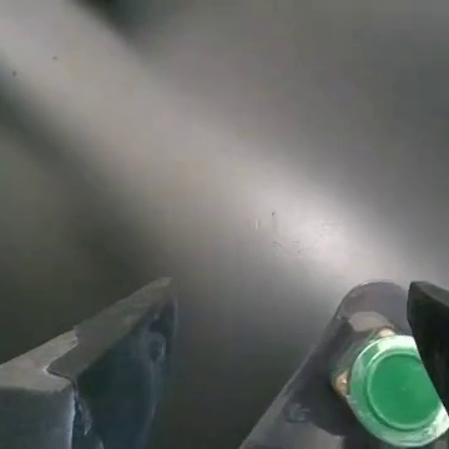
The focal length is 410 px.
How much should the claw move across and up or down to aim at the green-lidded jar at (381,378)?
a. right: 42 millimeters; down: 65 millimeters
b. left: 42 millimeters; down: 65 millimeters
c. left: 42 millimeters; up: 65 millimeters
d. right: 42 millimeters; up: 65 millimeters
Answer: a. right: 42 millimeters; down: 65 millimeters
